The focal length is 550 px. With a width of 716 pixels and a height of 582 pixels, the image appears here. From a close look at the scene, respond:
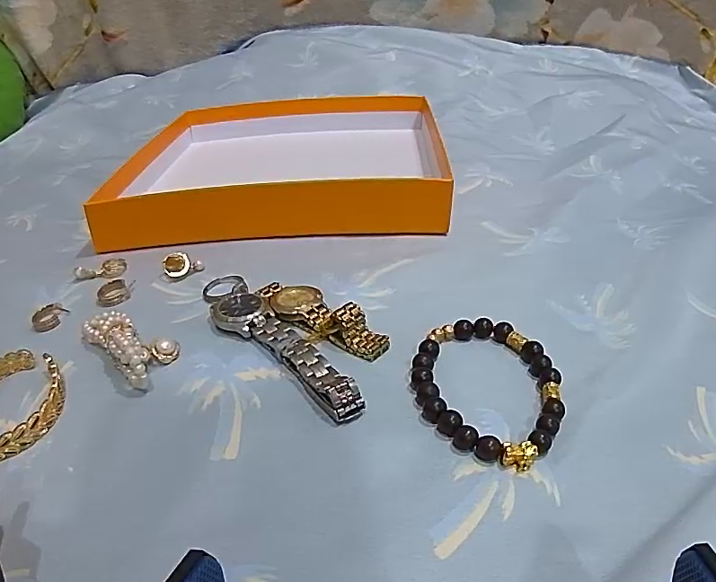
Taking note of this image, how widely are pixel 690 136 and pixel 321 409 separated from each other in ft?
1.692

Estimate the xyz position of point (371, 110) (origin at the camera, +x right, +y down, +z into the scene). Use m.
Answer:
(0.007, -0.155, 0.461)

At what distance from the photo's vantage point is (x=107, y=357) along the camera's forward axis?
0.731ft

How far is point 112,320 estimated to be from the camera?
23.1 cm

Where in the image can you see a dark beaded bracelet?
(490, 392)

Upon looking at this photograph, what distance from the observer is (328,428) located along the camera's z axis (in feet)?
0.598

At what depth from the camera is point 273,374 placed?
0.209m

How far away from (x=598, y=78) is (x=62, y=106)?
60.3cm

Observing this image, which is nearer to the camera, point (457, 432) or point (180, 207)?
point (457, 432)

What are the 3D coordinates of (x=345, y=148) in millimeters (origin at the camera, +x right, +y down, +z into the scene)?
(-12, -112, 430)

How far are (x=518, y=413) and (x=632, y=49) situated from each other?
2.060 ft

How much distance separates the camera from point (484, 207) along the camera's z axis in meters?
0.333

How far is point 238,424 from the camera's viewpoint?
18.6 centimetres

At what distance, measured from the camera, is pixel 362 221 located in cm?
29.5

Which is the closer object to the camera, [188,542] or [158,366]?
[188,542]

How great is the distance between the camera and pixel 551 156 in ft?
1.354

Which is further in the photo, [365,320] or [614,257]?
[614,257]

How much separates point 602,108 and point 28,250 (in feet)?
1.636
